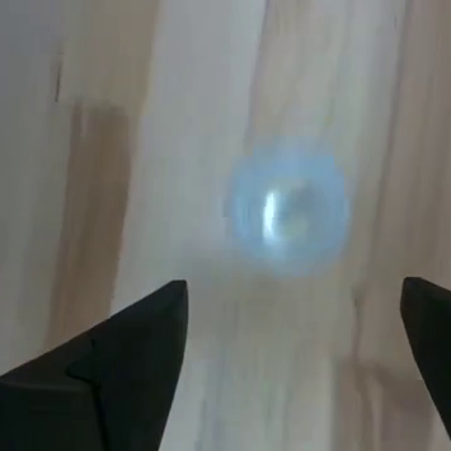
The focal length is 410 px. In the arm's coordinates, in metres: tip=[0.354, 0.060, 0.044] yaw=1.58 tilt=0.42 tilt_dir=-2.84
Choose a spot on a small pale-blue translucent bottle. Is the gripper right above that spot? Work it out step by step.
Small pale-blue translucent bottle: pixel (289, 211)
Spot straight below the gripper: (300, 284)
Error right in the image ≈ -0.001 m
Error up in the image ≈ 0.022 m
Image right, in the arm's axes = (cos(yaw), sin(yaw)) = (cos(1.58), sin(1.58)) = (-0.009, 1.000)
Image up, in the arm's axes = (-sin(yaw), cos(yaw)) = (-1.000, -0.009)
Move = error right · image right + error up · image up = -0.001 · (-0.009, 1.000) + 0.022 · (-1.000, -0.009) = (-0.022, -0.001) m
Target = tip + move = (0.354, 0.060) + (-0.022, -0.001) = (0.332, 0.059) m
Length of the move = √((-0.022)² + (-0.001)²) = 0.022 m
Lined up (within 0.02 m)? 0.022 ≥ 0.02, so no
